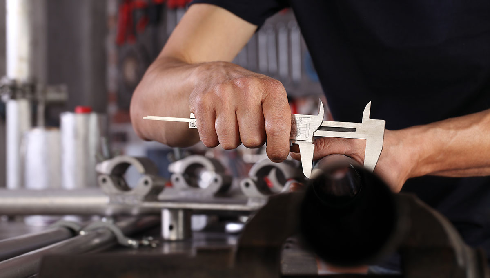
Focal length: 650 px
> need width of the vernier caliper @ [323, 130]
No need to be exact. Reply in plain English.
About 80 millimetres across.
> How long is the vernier caliper @ [323, 130] at its longest point? No need to be exact. Reply in plain English.
I'd put the vernier caliper @ [323, 130] at 252 millimetres.
> checking depth order, the metal cylinder @ [348, 214] or the vernier caliper @ [323, 130] nearer the camera? Reply in plain English.
The metal cylinder.
> What's the metal cylinder @ [348, 214]'s width? No need to be exact. Reply in plain English.
Just about 82 millimetres.
